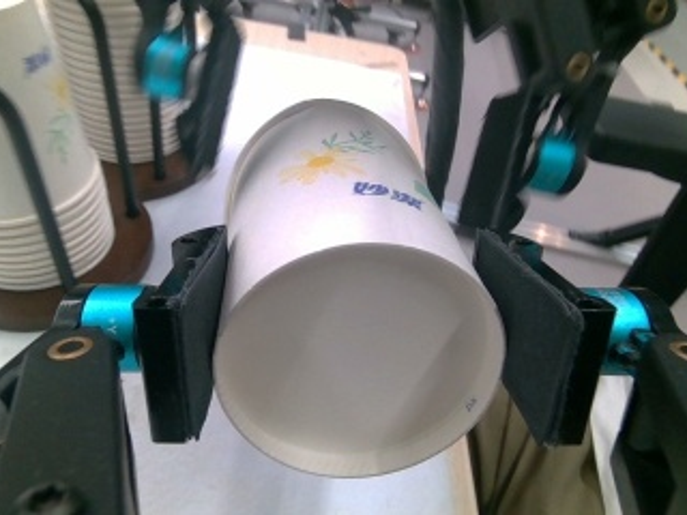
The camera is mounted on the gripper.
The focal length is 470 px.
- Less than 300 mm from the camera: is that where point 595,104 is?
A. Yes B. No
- A
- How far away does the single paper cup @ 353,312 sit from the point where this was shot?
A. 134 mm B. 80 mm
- B
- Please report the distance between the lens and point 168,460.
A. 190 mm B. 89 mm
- A
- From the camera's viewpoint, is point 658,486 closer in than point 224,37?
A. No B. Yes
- B
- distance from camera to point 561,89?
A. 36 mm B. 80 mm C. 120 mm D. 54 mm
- C
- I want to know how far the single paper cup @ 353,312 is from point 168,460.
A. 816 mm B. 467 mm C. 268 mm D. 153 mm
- D
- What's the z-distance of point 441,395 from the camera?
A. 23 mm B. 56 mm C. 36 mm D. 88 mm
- D
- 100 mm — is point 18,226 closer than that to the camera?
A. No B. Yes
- A
